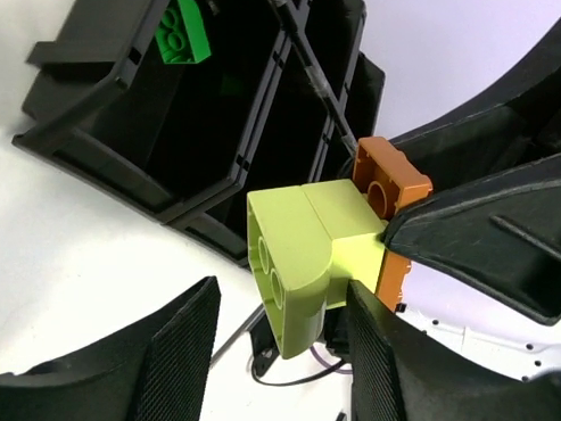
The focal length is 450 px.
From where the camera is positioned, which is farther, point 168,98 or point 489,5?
point 489,5

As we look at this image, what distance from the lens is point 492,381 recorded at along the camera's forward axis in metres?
0.06

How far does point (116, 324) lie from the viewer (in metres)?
0.34

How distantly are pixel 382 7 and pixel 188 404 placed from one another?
0.67 metres

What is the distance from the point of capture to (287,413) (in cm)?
66.2

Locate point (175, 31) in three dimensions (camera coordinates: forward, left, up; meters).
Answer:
(0.325, 0.074, 0.127)

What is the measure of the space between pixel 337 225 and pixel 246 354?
415 mm

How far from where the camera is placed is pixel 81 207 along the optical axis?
0.986 feet

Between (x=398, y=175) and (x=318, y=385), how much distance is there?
71.0 cm

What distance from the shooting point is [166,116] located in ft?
1.17

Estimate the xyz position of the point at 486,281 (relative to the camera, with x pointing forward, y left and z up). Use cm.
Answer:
(15.1, -7.2, -2.5)

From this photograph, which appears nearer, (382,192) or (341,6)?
(382,192)

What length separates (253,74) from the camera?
338 millimetres

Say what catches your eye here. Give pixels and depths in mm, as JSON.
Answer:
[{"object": "orange-brown brick", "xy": [390, 183], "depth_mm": 136}, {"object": "pale yellow-green brick", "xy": [305, 254], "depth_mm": 131}]

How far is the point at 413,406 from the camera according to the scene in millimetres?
62

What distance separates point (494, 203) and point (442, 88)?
23.20 inches

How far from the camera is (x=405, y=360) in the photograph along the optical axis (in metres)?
0.08

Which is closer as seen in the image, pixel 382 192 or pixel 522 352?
pixel 382 192
